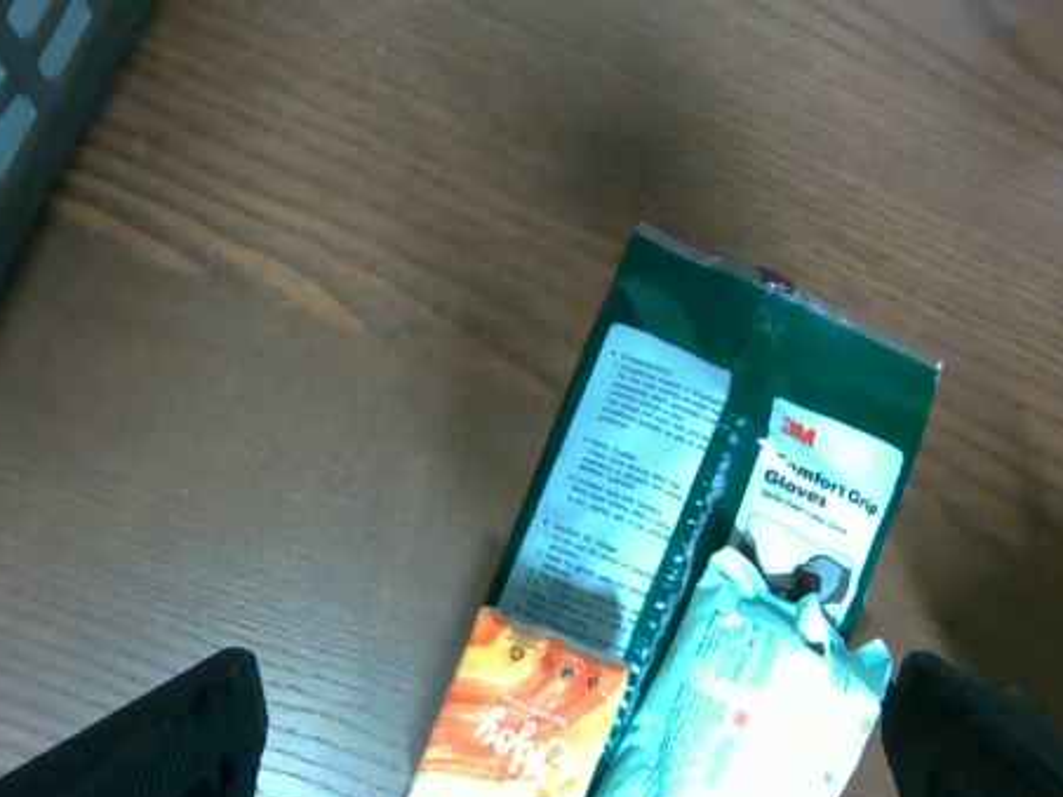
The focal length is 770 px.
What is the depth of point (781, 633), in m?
0.254
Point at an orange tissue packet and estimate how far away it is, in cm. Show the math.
Location: (535, 690)
Opposite edges: (435, 723), (588, 783)
Size in the image = √((588 − 435)² + (783 − 723)²) = 164 px
Actual size ≈ 5.0 cm
Depth = focal length × actual size ÷ size in the image = 770 × 5.0 ÷ 164 = 23.5 cm
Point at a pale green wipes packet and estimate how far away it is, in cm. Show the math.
Location: (756, 720)
Opposite edges: (647, 693), (843, 789)
Size in the image = √((843 − 647)² + (789 − 693)²) = 218 px
Actual size ≈ 7.3 cm
Depth = focal length × actual size ÷ size in the image = 770 × 7.3 ÷ 218 = 25.8 cm
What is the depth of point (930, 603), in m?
0.306
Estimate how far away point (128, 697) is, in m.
0.252
